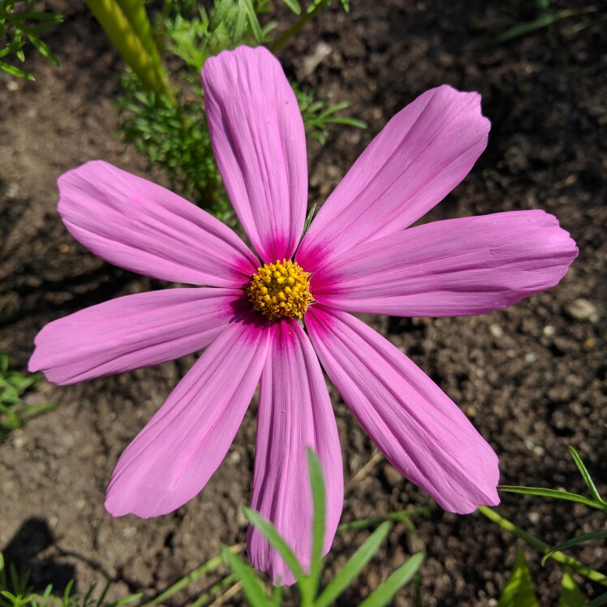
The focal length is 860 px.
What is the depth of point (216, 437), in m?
0.123
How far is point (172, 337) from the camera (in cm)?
12.7
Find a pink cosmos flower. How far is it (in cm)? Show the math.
Location: (297, 303)
Edge pixels: (53, 380), (544, 213)
Size in pixels = √((544 − 53)² + (380 − 213)²) = 519 px
Actual size ≈ 7.6 cm
Distance from the camera = focal length × actual size / size in pixels = 860 × 7.6 / 519 = 12.6 cm
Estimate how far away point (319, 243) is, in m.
0.134
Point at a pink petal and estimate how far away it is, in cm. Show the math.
Location: (288, 455)
Edge pixels: (290, 582), (295, 324)
Size in pixels = √((295 − 290)² + (582 − 324)²) = 258 px
Actual size ≈ 3.7 cm
Distance from the camera = focal length × actual size / size in pixels = 860 × 3.7 / 258 = 12.3 cm
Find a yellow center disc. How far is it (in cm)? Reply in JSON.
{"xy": [280, 290], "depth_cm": 13.1}
